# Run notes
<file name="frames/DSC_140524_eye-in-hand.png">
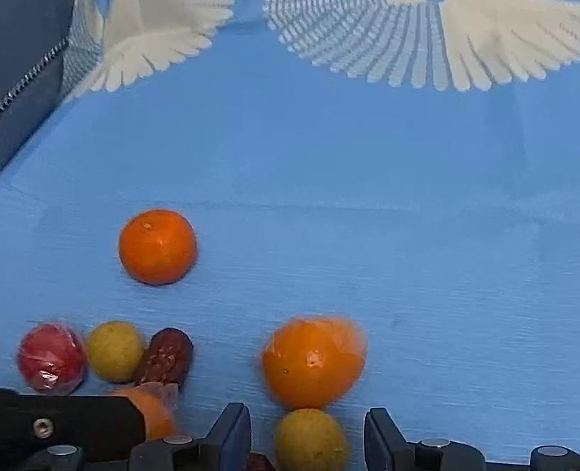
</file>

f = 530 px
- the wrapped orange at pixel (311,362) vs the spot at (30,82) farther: The spot at (30,82)
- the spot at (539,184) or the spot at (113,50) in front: The spot at (539,184)
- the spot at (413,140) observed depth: 0.290 m
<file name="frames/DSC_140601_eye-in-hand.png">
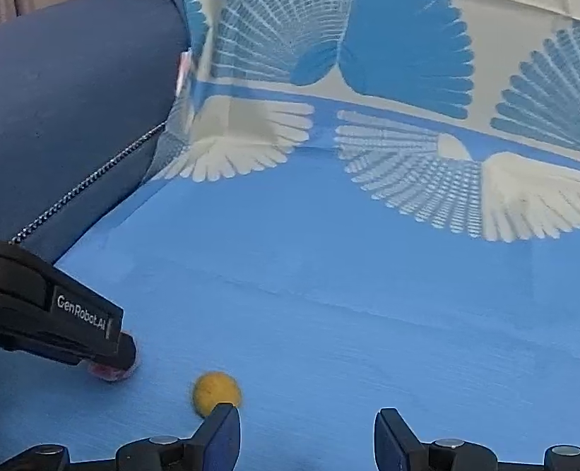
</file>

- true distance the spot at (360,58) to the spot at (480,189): 0.174 m
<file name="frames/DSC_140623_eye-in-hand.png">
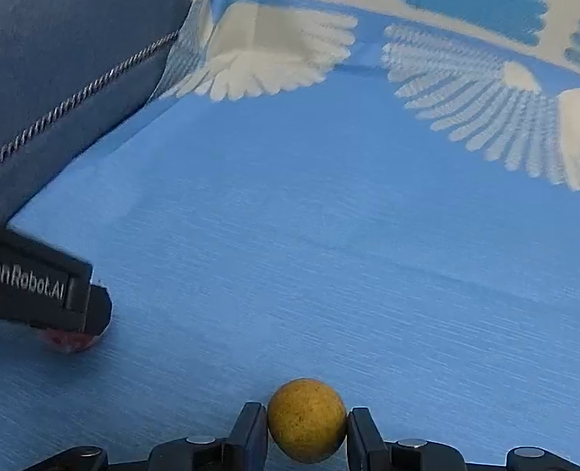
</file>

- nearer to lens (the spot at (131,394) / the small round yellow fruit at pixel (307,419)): The small round yellow fruit at pixel (307,419)
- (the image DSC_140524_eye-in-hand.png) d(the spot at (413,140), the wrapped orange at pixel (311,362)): 0.160 m
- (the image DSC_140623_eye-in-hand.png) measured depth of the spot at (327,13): 0.422 m
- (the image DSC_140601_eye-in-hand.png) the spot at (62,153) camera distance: 0.377 m
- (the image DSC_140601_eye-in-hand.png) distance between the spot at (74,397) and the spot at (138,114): 0.286 m
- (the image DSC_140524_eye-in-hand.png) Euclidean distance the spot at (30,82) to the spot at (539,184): 0.373 m
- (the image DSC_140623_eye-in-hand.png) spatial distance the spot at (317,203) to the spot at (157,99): 0.178 m
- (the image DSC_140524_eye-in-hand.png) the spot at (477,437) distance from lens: 0.177 m
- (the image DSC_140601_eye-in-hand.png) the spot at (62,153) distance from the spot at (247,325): 0.199 m
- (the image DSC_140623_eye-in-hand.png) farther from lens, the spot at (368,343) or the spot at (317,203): The spot at (317,203)
